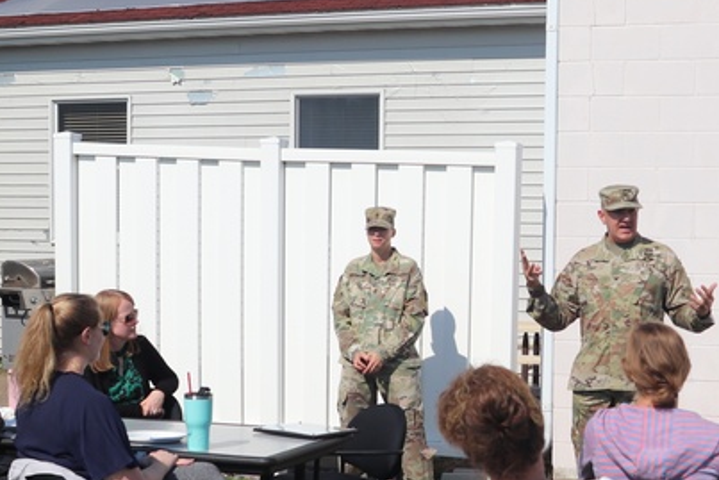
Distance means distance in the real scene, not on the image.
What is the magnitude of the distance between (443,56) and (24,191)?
15.0 ft

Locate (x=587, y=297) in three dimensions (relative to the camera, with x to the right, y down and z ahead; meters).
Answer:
(1.18, 0.29, 6.48)

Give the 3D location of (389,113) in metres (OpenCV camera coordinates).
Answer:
(0.28, -1.10, 11.28)

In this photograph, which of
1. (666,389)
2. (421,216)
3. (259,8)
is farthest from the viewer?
(259,8)

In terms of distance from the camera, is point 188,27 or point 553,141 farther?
point 188,27

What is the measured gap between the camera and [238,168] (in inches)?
317

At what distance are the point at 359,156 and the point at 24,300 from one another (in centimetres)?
573

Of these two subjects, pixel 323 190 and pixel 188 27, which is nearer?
pixel 323 190

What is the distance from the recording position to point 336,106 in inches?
458

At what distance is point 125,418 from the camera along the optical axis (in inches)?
242

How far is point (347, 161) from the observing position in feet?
25.7

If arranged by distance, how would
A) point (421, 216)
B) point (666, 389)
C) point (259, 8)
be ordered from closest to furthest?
1. point (666, 389)
2. point (421, 216)
3. point (259, 8)

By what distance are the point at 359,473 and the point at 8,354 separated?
711 cm

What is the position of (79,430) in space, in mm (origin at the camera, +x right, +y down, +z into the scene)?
(-954, 660, 4456)

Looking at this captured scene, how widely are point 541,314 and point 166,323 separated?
9.27ft

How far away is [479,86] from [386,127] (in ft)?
3.00

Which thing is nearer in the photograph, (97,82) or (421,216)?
(421,216)

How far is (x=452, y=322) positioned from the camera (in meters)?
7.72

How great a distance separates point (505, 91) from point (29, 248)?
5.14 metres

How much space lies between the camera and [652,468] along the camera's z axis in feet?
12.4

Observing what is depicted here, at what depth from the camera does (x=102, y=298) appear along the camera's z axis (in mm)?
5939

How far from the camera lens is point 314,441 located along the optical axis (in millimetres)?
5321

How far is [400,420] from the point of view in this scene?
593 cm
